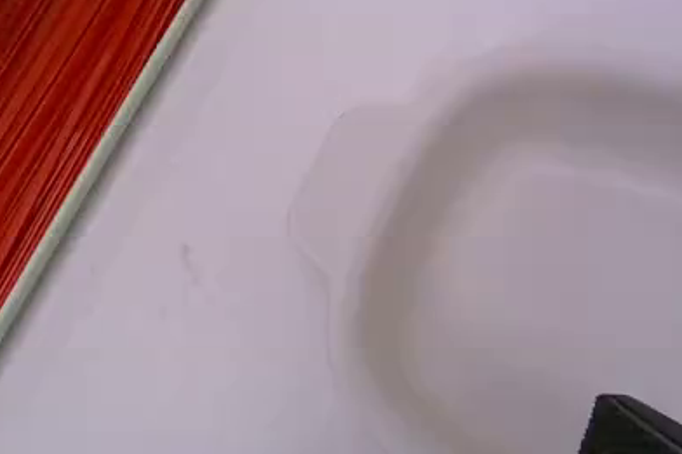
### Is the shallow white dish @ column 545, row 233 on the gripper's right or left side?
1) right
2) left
1) right

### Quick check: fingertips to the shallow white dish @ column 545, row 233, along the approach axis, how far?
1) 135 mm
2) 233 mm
1) 135 mm

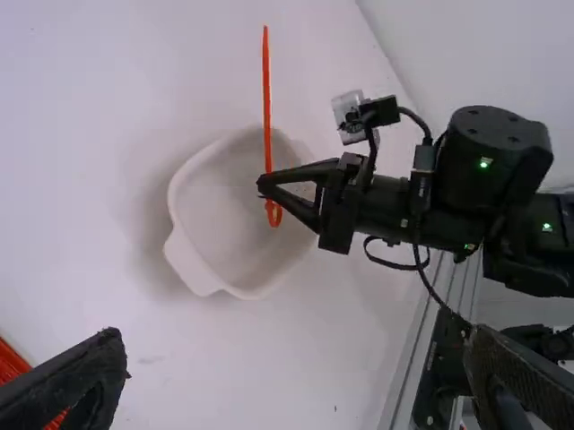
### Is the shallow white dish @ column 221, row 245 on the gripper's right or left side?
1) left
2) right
1) left

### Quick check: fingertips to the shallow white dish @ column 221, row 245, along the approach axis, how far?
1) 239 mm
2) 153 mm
1) 239 mm

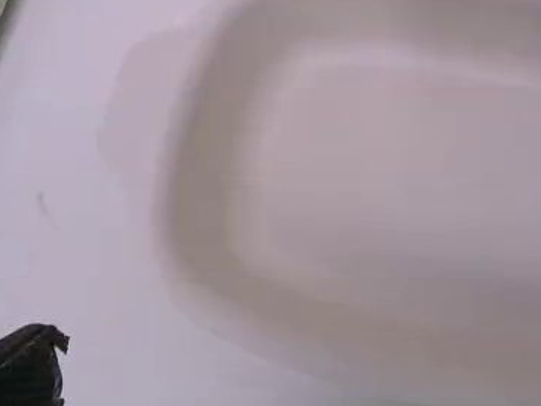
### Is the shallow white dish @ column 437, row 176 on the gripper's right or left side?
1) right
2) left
1) right

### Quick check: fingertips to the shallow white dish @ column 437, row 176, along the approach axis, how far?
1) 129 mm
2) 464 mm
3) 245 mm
1) 129 mm

